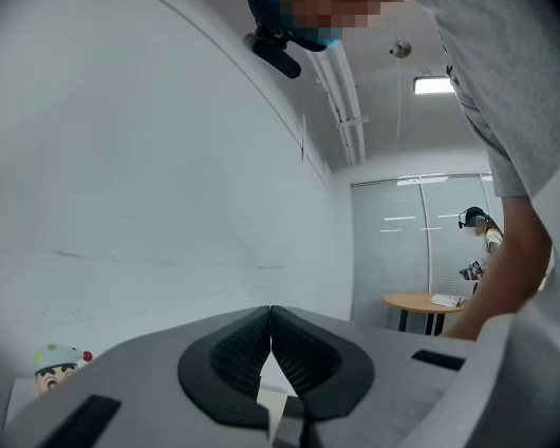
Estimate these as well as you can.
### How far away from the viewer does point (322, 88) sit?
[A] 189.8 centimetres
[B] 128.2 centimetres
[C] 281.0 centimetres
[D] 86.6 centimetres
[B] 128.2 centimetres

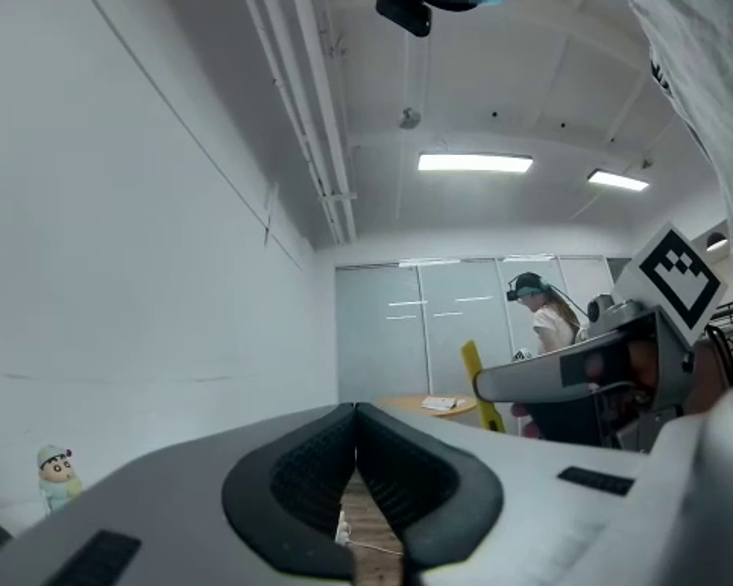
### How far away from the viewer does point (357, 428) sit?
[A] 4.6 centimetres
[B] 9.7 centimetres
[B] 9.7 centimetres

